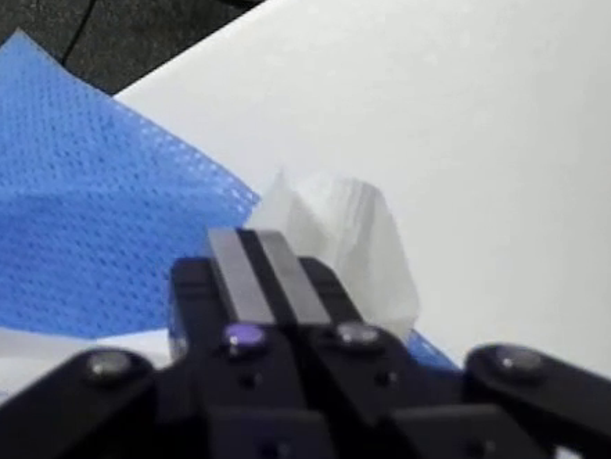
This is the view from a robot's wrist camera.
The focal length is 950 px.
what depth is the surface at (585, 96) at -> 23.2 cm
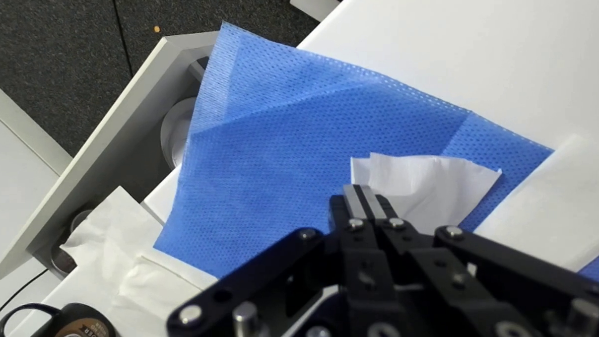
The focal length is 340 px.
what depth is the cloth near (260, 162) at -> 28.9 cm
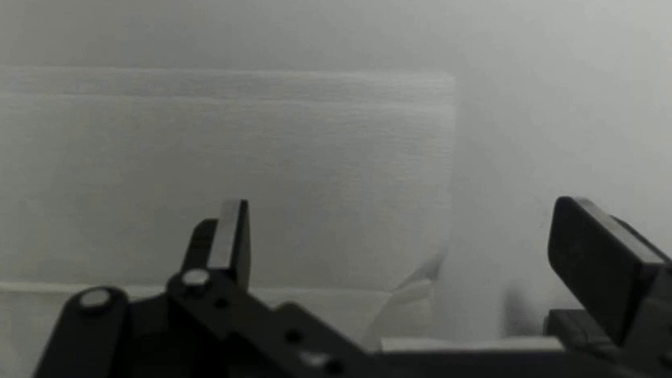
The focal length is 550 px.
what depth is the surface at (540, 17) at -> 18.1 cm
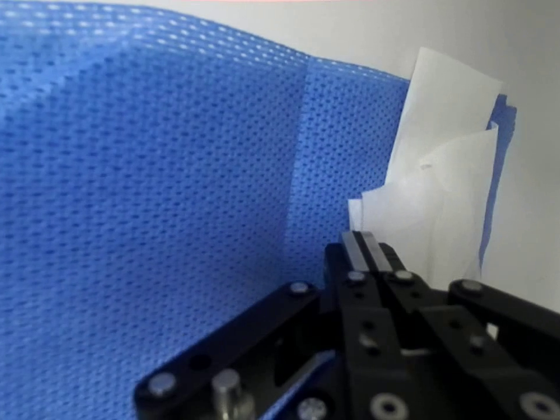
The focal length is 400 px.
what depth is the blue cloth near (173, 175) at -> 15.2 cm
